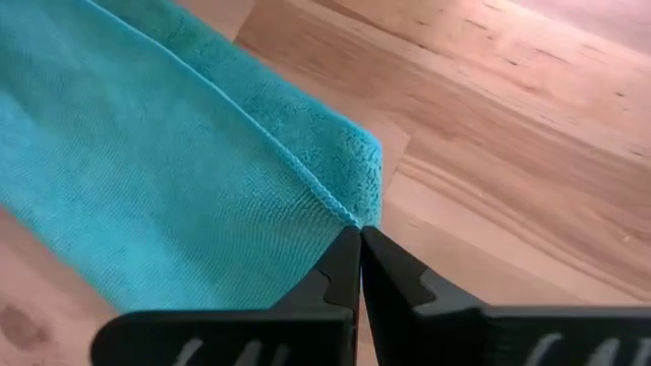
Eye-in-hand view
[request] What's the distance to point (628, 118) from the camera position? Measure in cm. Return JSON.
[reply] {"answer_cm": 17.6}
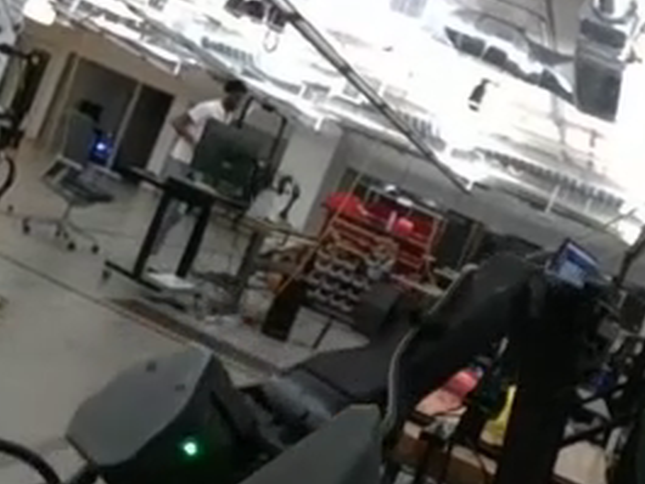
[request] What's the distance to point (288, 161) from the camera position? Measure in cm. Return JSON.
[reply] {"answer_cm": 606.7}
